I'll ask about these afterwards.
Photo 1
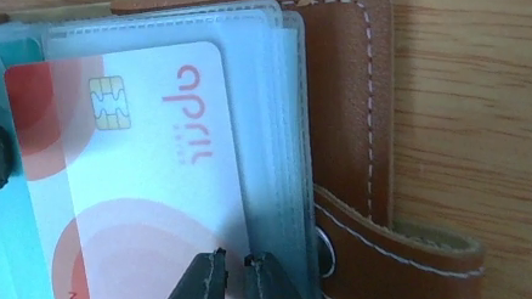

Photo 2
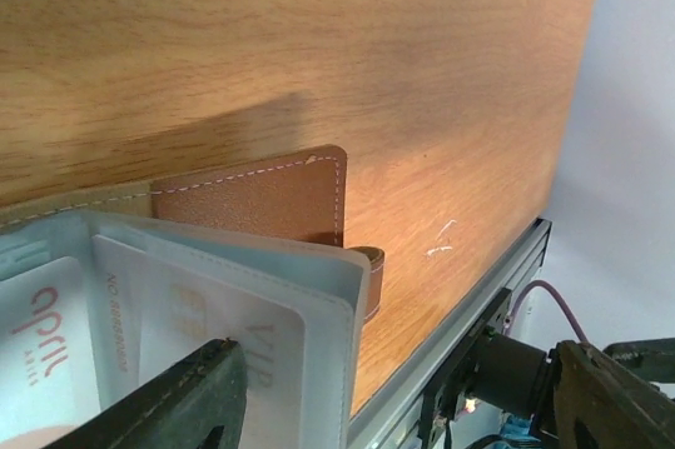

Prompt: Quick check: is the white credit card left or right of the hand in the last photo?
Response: left

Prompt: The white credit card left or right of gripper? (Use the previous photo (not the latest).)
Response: left

